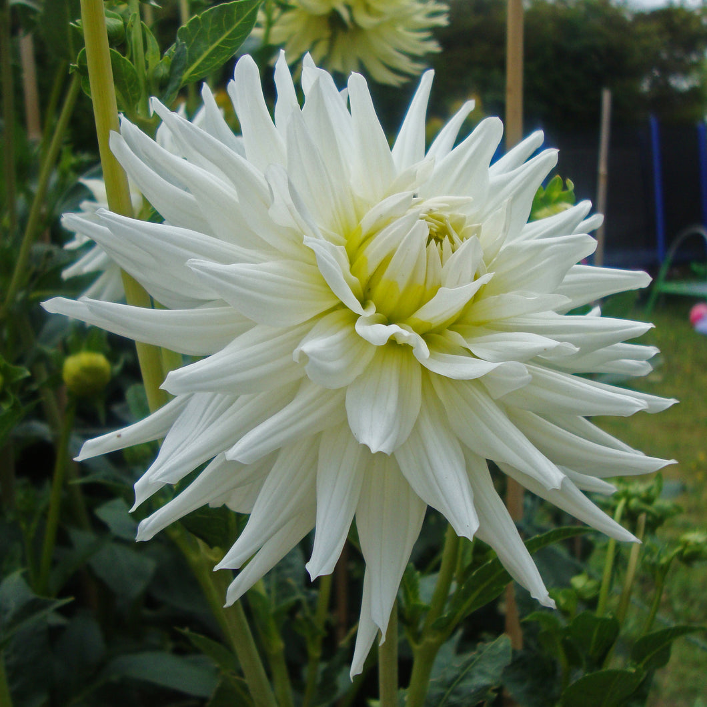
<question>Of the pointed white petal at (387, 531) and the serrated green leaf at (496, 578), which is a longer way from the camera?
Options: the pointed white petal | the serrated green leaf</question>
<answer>the serrated green leaf</answer>
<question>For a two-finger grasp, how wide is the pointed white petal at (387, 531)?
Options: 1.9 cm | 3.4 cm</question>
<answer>1.9 cm</answer>
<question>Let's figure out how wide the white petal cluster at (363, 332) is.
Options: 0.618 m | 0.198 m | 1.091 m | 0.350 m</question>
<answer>0.198 m</answer>
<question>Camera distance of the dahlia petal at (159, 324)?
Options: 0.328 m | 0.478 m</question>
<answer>0.328 m</answer>
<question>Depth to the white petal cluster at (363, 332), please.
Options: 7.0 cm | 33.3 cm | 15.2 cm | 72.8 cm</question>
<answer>33.3 cm</answer>
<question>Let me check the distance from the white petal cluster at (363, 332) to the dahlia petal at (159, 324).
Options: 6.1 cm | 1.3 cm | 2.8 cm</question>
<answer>6.1 cm</answer>
